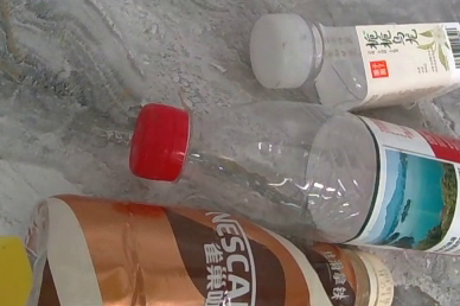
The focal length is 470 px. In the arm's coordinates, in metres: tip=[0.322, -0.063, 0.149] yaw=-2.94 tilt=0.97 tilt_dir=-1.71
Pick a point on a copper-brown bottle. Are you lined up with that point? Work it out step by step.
Copper-brown bottle: at (187, 284)
Spot straight below the gripper: (163, 280)
Gap right in the picture ≈ 0.009 m
Gap up in the picture ≈ -0.001 m
Picture right, in the arm's axes = (cos(yaw), sin(yaw)) = (cos(-2.94), sin(-2.94)) = (-0.980, -0.200)
Picture up, in the arm's axes = (-sin(yaw), cos(yaw)) = (0.200, -0.980)
Move = gap right × picture right + gap up × picture up = 0.009 × (-0.980, -0.200) + (-0.001) × (0.200, -0.980) = (-0.009, -0.001) m
Target = tip + move = (0.322, -0.063) + (-0.009, -0.001) = (0.313, -0.064) m
Length of the move = √((-0.009)² + (-0.001)²) = 0.009 m
Lined up (within 0.02 m)? 0.009 < 0.02, so yes
